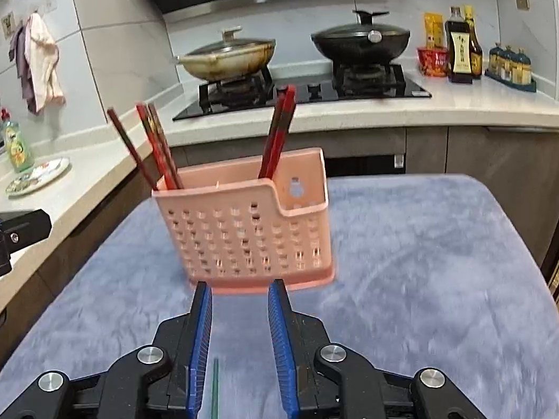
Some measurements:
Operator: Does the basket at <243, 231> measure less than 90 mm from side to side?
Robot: Nope.
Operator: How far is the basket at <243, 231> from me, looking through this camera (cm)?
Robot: Roughly 35.6 cm.
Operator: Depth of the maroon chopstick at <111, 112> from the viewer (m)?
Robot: Roughly 0.310 m.
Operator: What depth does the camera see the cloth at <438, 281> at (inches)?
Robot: Roughly 12.9 in.
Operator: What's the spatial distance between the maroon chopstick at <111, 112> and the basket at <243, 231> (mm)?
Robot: Roughly 190 mm.
